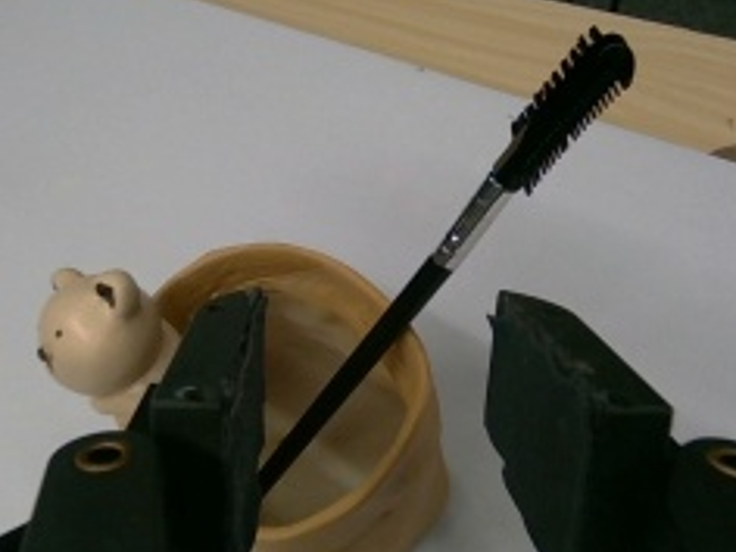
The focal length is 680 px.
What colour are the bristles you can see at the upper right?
Black
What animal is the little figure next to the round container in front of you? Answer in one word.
Bear
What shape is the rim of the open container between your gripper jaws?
Round
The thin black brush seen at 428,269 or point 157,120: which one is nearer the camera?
the thin black brush seen at 428,269
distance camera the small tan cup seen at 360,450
roughly 19.9 cm
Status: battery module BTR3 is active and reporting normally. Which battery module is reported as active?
BTR3
